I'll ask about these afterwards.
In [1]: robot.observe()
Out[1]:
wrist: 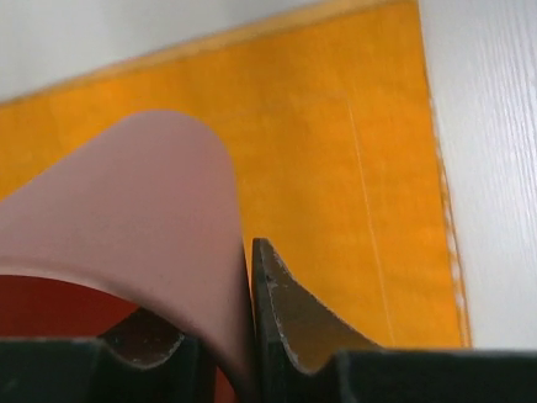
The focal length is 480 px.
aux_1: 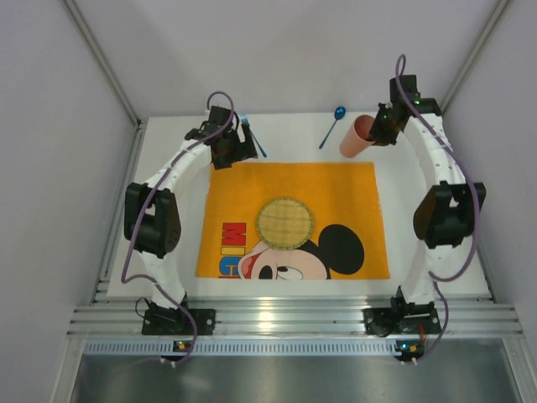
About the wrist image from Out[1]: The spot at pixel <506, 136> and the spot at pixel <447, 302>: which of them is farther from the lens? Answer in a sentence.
It would be the spot at pixel <447, 302>.
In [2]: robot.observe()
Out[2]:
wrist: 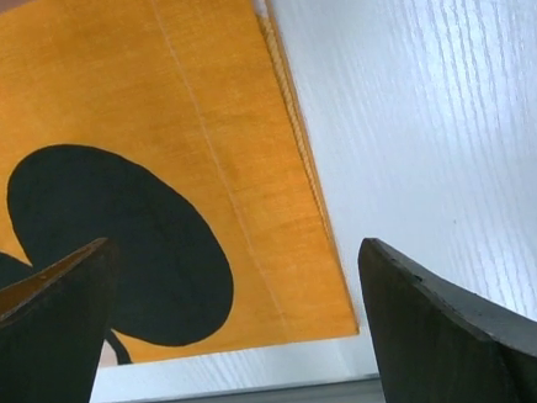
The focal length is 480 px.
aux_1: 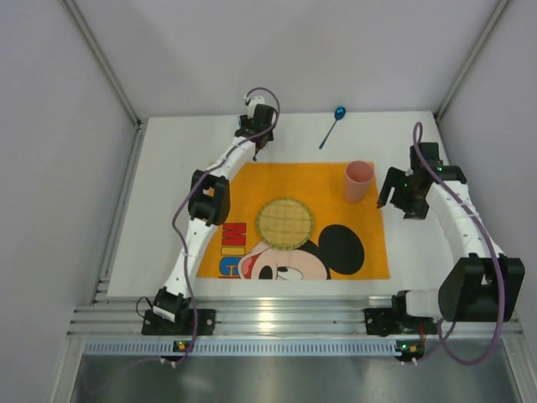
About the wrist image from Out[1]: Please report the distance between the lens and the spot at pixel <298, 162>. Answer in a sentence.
The depth is 0.326 meters.
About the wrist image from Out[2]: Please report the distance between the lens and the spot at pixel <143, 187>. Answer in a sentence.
I'd say 0.281 meters.
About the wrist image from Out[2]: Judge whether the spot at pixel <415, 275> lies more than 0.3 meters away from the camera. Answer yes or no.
No
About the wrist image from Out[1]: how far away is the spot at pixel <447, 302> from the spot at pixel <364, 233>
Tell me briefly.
About 0.073 meters.
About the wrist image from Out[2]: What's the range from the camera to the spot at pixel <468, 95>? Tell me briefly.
Maybe 0.233 meters.
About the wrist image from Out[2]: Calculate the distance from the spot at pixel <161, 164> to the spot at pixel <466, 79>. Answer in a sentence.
They're about 0.164 meters apart.
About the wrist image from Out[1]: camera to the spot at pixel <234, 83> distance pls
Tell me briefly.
Approximately 0.319 meters.
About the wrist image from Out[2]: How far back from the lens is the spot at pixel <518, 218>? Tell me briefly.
0.264 meters.
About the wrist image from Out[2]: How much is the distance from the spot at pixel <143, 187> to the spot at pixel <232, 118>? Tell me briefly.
0.071 meters
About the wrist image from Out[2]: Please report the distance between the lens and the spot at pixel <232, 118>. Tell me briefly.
Roughly 0.251 meters.
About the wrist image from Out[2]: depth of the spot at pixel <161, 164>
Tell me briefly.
Approximately 0.270 meters.
